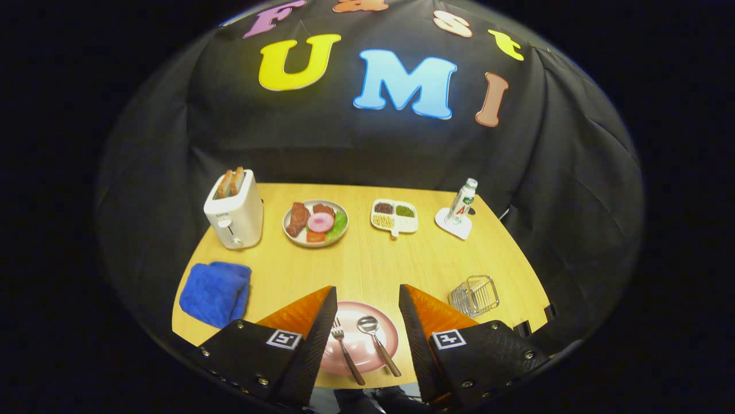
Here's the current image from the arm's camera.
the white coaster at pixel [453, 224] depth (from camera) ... 64.6 centimetres.
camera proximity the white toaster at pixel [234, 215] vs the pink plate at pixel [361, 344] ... The pink plate.
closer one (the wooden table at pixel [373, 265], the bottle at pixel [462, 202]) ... The wooden table.
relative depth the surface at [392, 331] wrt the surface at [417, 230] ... -31.1 centimetres.
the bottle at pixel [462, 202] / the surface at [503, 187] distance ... 51.6 centimetres.
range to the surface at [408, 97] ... 54.8 centimetres.
